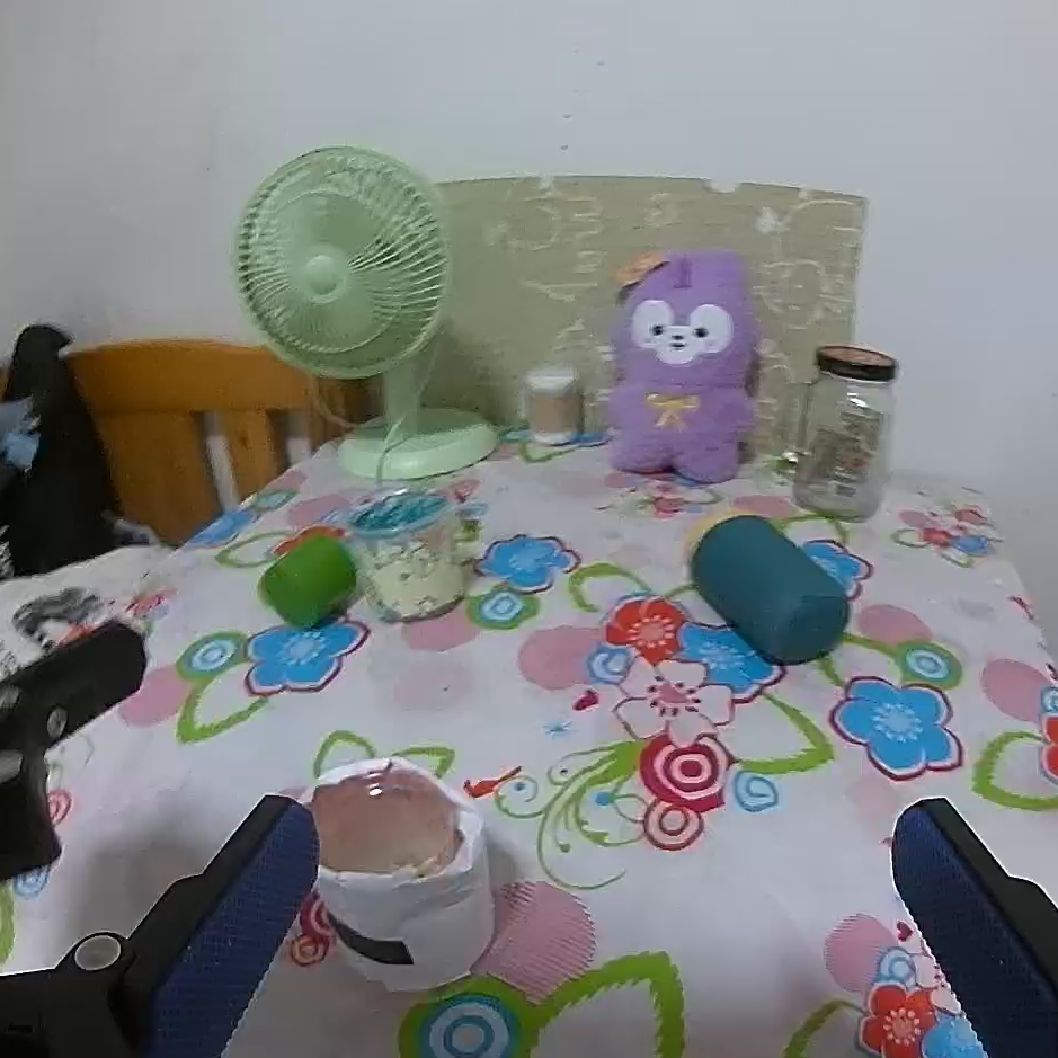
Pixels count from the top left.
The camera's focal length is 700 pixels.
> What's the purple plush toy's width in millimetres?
124 millimetres
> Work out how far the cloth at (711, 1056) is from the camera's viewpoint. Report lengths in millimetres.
217 millimetres
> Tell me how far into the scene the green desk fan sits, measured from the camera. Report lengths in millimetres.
502 millimetres
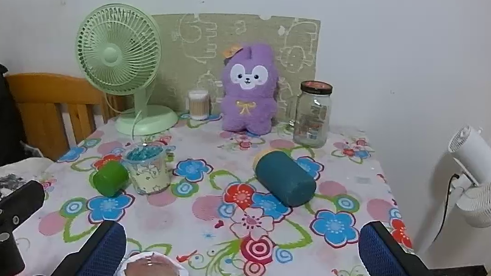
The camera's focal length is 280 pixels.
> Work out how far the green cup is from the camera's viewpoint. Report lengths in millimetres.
441 millimetres
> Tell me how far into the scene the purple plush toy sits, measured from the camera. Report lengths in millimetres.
661 millimetres
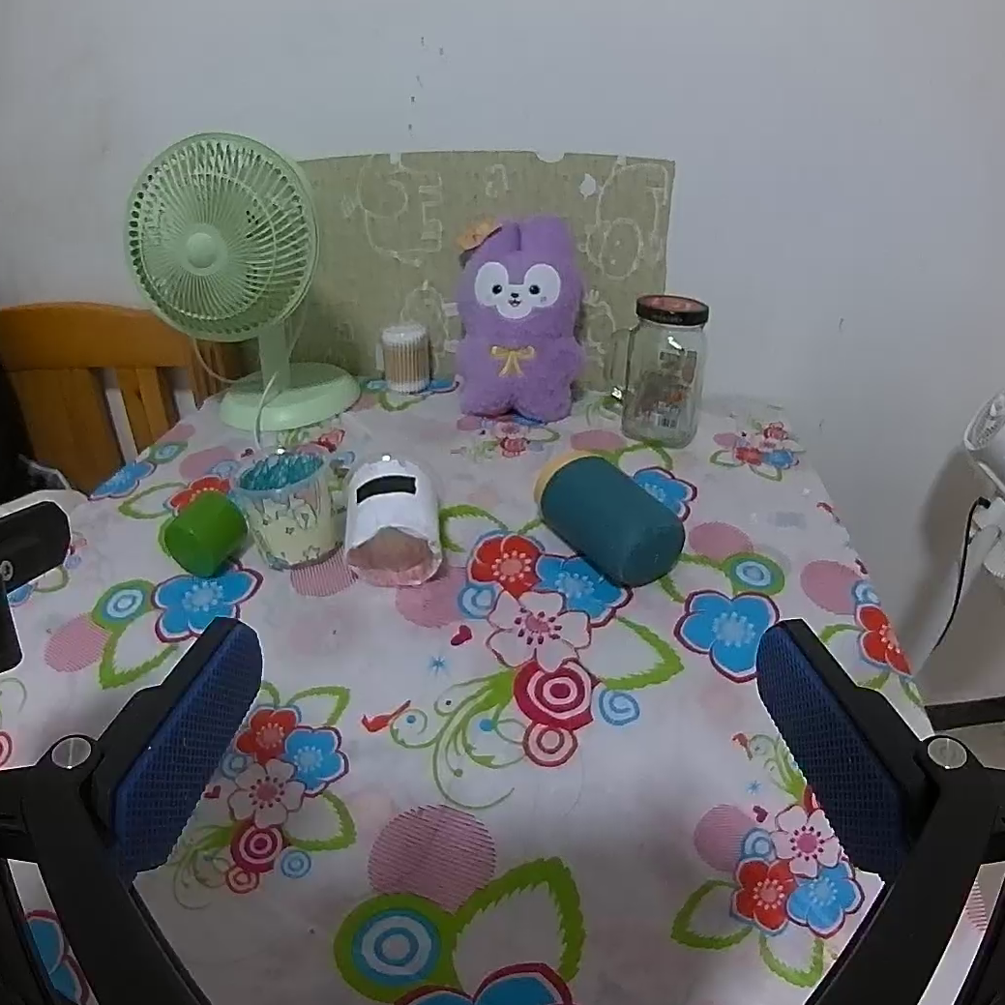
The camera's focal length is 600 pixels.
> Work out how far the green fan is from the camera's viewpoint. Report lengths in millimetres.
478 millimetres
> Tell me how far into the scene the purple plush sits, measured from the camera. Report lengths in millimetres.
612 millimetres
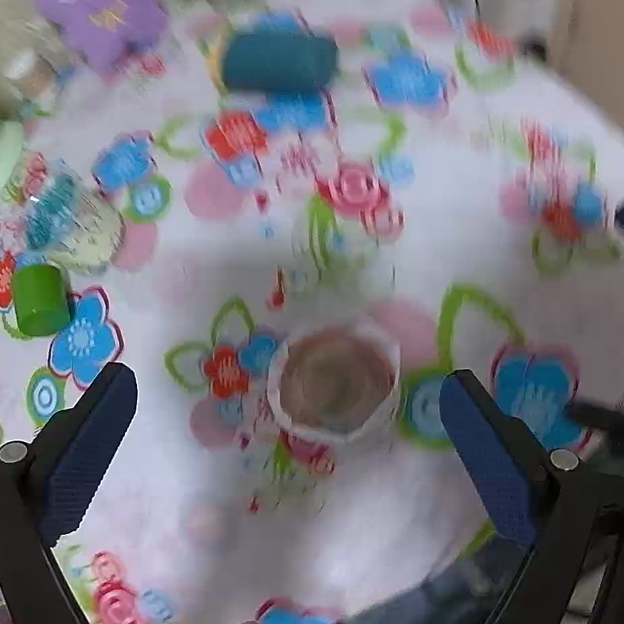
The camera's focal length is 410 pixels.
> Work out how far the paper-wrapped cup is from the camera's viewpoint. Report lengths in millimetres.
192 millimetres
